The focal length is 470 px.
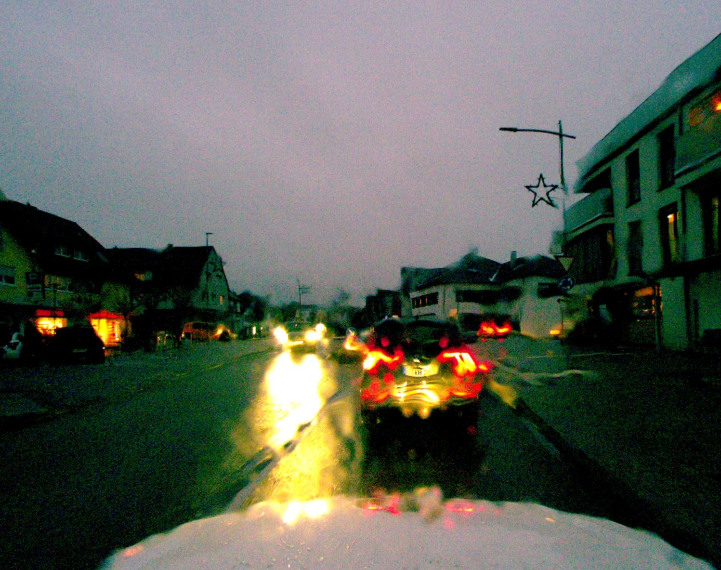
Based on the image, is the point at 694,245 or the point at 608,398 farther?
the point at 694,245

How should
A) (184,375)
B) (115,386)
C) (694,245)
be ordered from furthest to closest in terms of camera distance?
(694,245), (184,375), (115,386)

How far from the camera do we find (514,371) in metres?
12.1

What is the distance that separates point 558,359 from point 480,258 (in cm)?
5724

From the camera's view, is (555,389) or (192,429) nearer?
(192,429)

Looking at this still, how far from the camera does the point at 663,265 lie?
1860 centimetres

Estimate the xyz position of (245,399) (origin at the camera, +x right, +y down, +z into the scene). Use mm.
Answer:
(-2263, 2272, 9322)

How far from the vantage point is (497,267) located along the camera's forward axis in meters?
68.2

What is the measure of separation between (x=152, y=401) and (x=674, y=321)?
18.6 m

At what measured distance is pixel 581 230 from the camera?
82.6 feet

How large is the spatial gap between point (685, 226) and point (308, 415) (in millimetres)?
16802

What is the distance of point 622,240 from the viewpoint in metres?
21.9

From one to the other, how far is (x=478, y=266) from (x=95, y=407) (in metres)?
63.2

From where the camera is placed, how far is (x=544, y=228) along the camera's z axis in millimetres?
16823

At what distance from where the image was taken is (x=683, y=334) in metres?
17.2

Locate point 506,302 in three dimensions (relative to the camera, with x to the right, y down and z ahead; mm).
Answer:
(19304, 2339, 60128)

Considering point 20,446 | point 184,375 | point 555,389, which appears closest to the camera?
point 20,446

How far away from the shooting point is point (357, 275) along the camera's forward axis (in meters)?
19.8

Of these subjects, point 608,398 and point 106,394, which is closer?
point 608,398

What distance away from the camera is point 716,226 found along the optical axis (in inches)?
632

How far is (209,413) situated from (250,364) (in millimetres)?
8594

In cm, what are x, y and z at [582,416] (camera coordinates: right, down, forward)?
(343, 199, 688)

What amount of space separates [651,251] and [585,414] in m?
15.8
